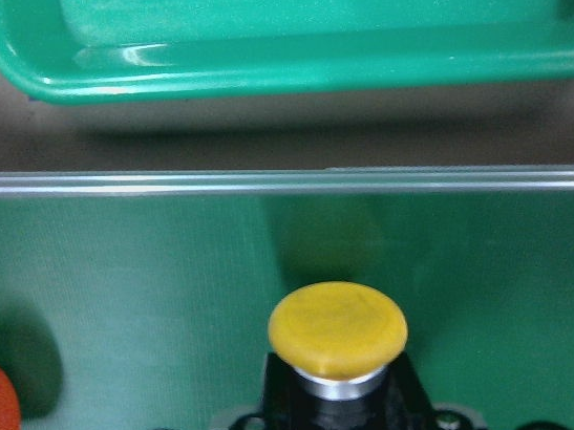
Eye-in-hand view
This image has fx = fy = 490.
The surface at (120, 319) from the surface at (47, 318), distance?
About 2.4 centimeters
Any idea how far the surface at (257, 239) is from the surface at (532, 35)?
About 13.0 centimeters
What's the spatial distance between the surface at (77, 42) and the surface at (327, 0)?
About 10.1 centimeters
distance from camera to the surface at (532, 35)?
About 18.1 centimeters
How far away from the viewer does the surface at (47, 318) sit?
About 16.4 centimeters
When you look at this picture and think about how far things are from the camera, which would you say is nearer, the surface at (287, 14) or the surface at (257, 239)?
The surface at (257, 239)
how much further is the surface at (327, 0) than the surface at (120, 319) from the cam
About 2.6 centimeters
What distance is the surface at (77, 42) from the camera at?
About 19.6 centimeters
